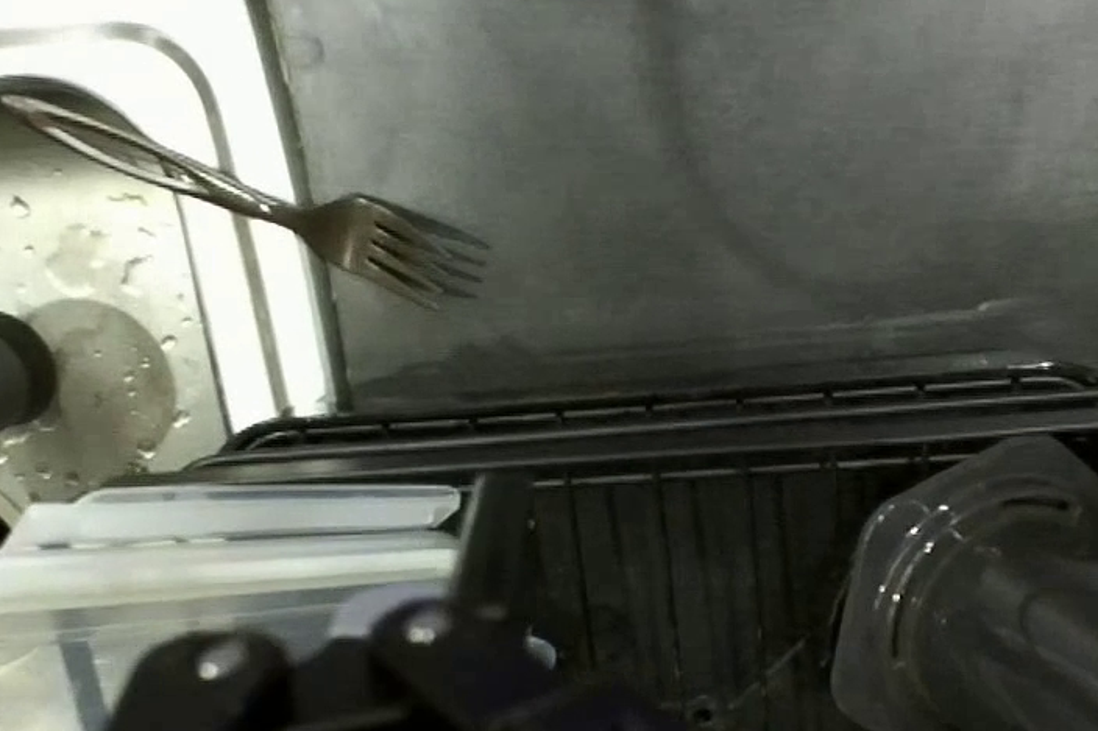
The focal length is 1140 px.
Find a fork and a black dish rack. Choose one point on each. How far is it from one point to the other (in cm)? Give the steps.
Fork: at (396, 248), depth ~ 38.4 cm
Black dish rack: at (708, 490), depth ~ 37.5 cm
Difference across the image ~ 13.2 cm
Depth difference = 38.4 - 37.5 = 0.9 cm
Straight-line distance = sqrt(difference across the image**2 + depth difference**2) = sqrt(13.2**2 + 0.9**2) = 13.2 cm
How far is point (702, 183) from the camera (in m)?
0.370
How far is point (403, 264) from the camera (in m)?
0.385
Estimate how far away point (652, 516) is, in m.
0.378
